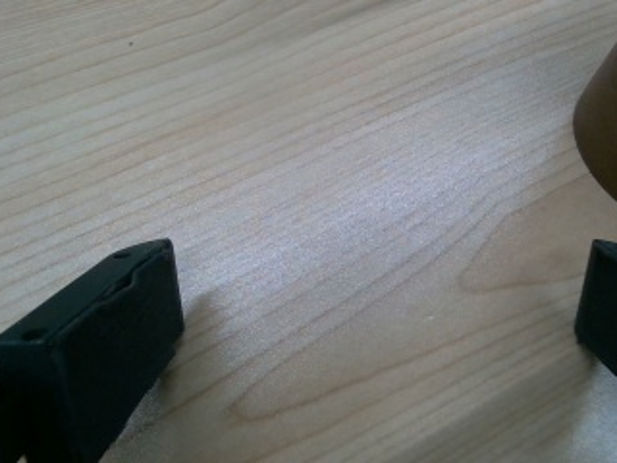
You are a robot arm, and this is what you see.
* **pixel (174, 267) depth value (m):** 0.09
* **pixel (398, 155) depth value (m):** 0.12
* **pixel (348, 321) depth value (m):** 0.10
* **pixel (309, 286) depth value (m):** 0.10
